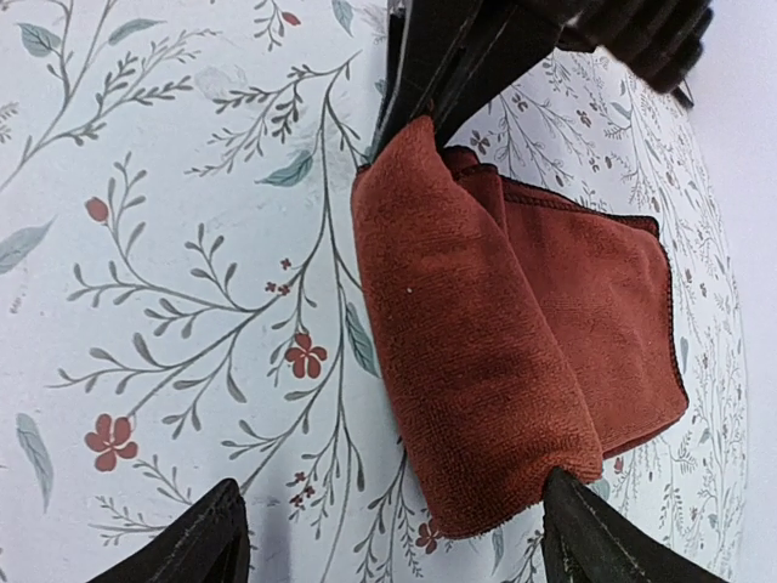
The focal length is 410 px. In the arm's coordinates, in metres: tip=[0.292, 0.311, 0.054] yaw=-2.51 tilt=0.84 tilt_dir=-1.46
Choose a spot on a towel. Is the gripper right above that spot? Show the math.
Towel: at (519, 303)
Spot straight below the gripper: (327, 470)
Gap right in the picture ≈ 0.038 m
Gap up in the picture ≈ 0.052 m
Picture right, in the arm's axes = (cos(yaw), sin(yaw)) = (cos(-2.51), sin(-2.51)) = (-0.807, -0.590)
Picture up, in the arm's axes = (-sin(yaw), cos(yaw)) = (0.590, -0.807)
Move = gap right × picture right + gap up × picture up = 0.038 × (-0.807, -0.590) + 0.052 × (0.590, -0.807) = (0.000, -0.064) m
New position = tip + move = (0.292, 0.311) + (0.000, -0.064) = (0.292, 0.247) m
Length of the move = √(0.000² + (-0.064)²) = 0.064 m
Lined up (within 0.02 m)? 0.064 ≥ 0.02, so no
